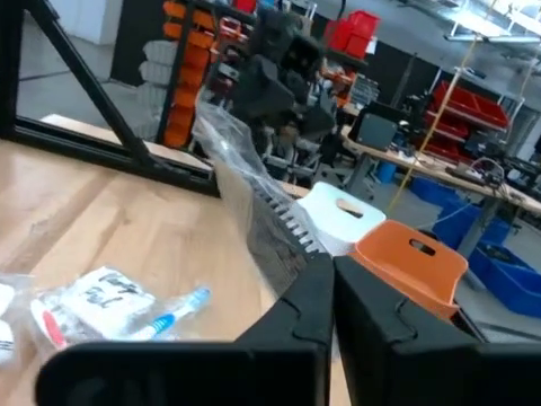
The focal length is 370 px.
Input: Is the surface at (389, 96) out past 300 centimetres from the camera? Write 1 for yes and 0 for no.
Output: 1
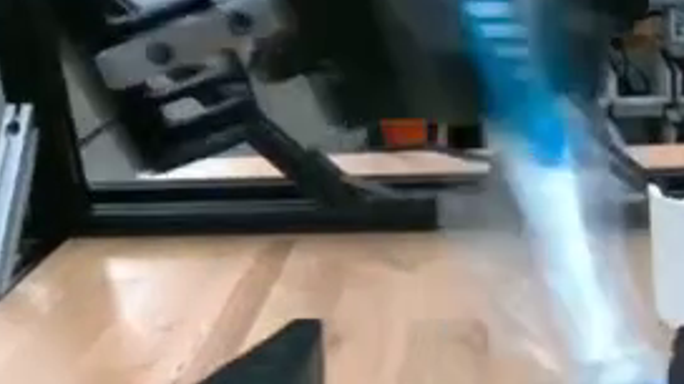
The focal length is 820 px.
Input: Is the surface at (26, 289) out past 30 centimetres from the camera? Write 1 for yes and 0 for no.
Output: 1
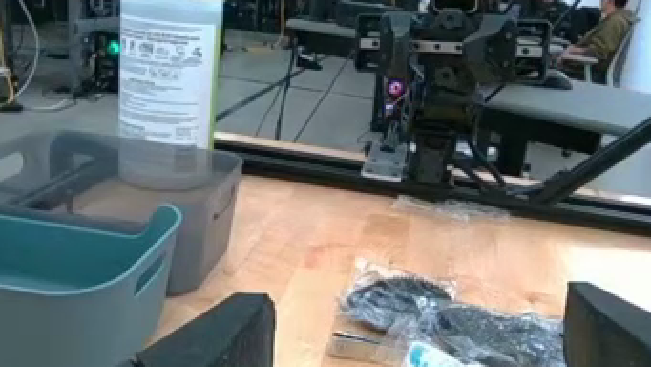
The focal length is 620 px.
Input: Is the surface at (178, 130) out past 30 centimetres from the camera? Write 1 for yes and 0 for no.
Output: 1
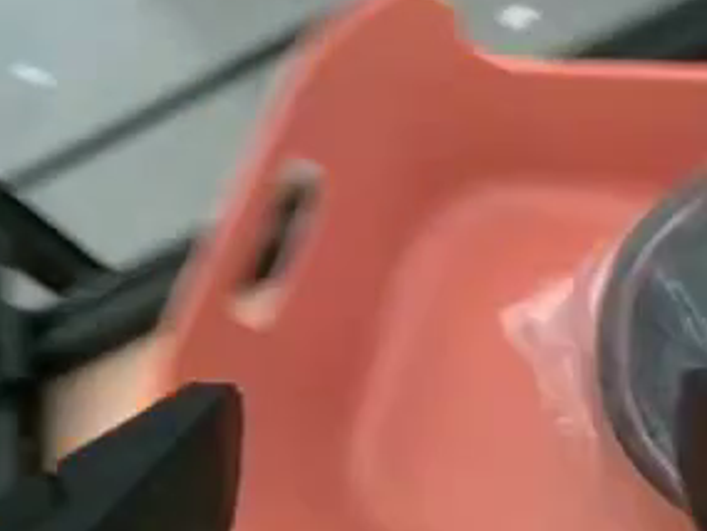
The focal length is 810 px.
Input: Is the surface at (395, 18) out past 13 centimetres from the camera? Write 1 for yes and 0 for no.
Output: 1
